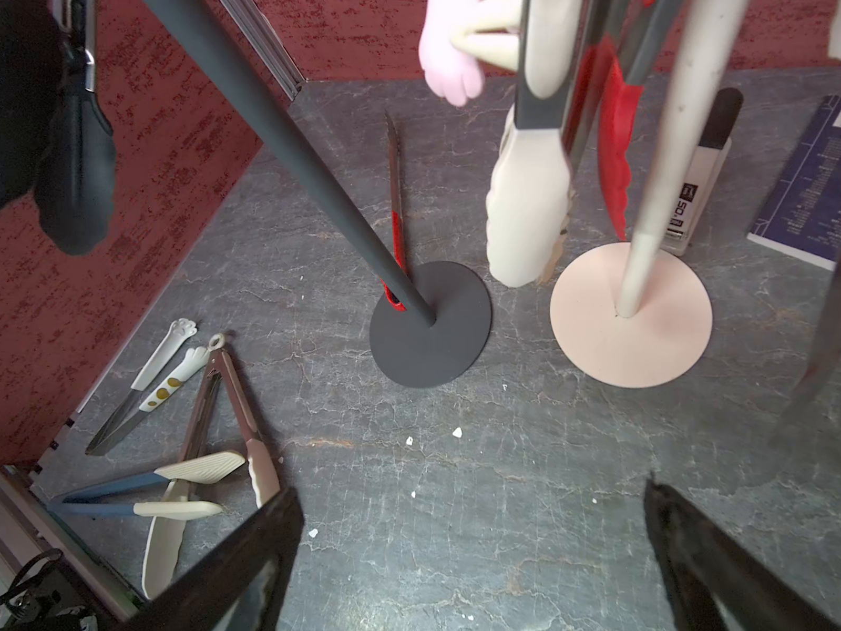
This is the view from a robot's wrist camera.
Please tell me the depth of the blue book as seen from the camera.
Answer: Depth: 320 mm.
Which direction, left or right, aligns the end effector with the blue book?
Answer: Confirmed: right.
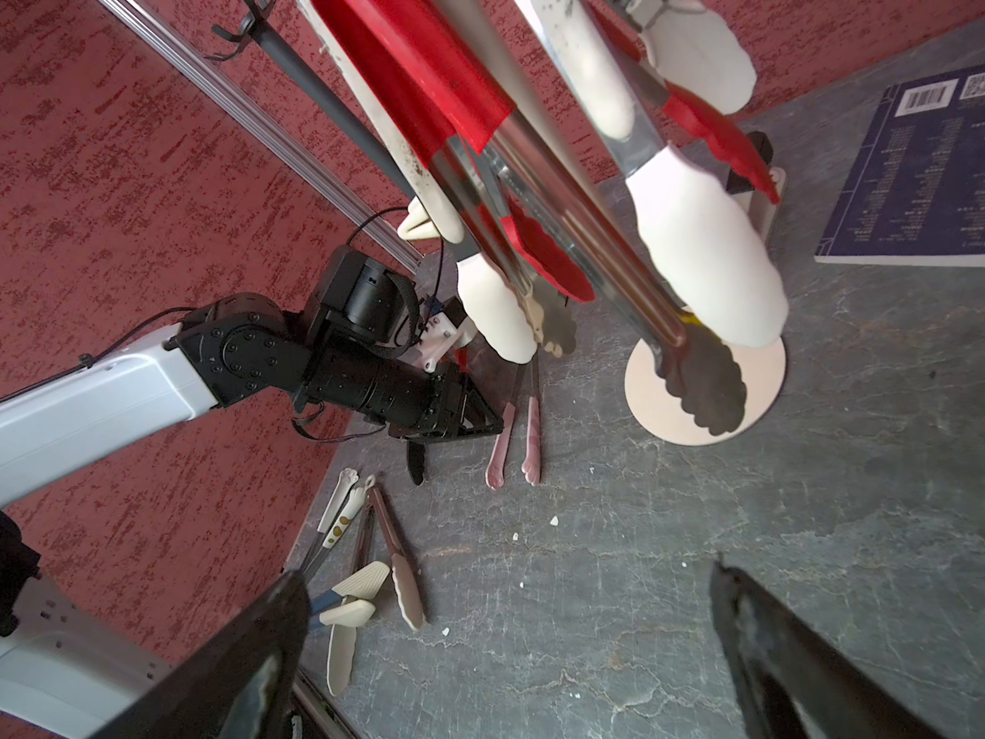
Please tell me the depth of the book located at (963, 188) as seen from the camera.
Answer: Depth: 309 mm.
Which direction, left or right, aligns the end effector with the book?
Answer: Confirmed: right.
